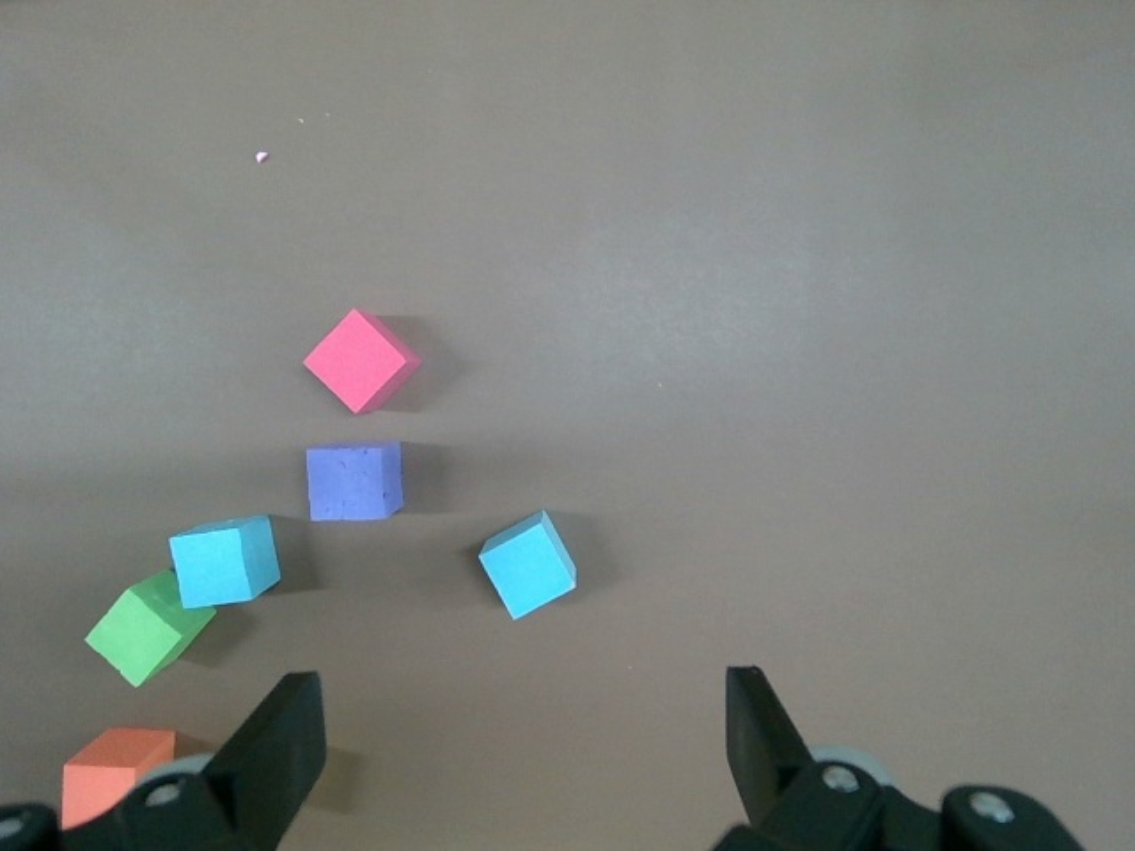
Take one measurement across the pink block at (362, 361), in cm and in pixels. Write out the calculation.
True size ≈ 6.5 cm
Opposite edges: (334, 391), (391, 332)
Apparent size = √((391 - 334)² + (391 - 332)²) = 82 px
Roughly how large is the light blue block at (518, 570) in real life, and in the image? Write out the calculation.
True size ≈ 6.7 cm
Opposite edges: (493, 584), (565, 546)
Apparent size = √((565 - 493)² + (584 - 546)²) = 81 px
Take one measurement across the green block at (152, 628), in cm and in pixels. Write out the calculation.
True size ≈ 6.5 cm
Opposite edges: (121, 598), (179, 653)
Apparent size = √((179 - 121)² + (653 - 598)²) = 80 px
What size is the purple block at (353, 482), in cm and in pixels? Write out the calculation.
True size ≈ 7.4 cm
Opposite edges: (310, 485), (402, 479)
Apparent size = √((402 - 310)² + (485 - 479)²) = 92 px
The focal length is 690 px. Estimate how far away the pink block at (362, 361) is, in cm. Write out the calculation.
Distance from the camera = focal length × true size / apparent size = 690 × 6.5 / 82 = 54.7 cm
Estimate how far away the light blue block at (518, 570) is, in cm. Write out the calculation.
Distance from the camera = focal length × true size / apparent size = 690 × 6.7 / 81 = 57.1 cm
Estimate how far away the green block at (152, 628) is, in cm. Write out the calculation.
Distance from the camera = focal length × true size / apparent size = 690 × 6.5 / 80 = 56.1 cm
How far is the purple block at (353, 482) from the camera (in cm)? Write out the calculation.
Distance from the camera = focal length × true size / apparent size = 690 × 7.4 / 92 = 55.5 cm
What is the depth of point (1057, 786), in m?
0.64
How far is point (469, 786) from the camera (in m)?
0.64
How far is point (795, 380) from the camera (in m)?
0.60
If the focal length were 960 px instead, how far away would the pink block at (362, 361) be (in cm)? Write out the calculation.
Distance from the camera = focal length × true size / apparent size = 960 × 6.5 / 82 = 76.1 cm
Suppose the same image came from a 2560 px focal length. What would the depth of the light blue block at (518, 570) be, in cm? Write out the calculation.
Distance from the camera = focal length × true size / apparent size = 2560 × 6.7 / 81 = 211.8 cm
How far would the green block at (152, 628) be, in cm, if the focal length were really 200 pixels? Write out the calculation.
Distance from the camera = focal length × true size / apparent size = 200 × 6.5 / 80 = 16.2 cm
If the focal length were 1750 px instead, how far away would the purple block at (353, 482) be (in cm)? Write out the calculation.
Distance from the camera = focal length × true size / apparent size = 1750 × 7.4 / 92 = 140.8 cm
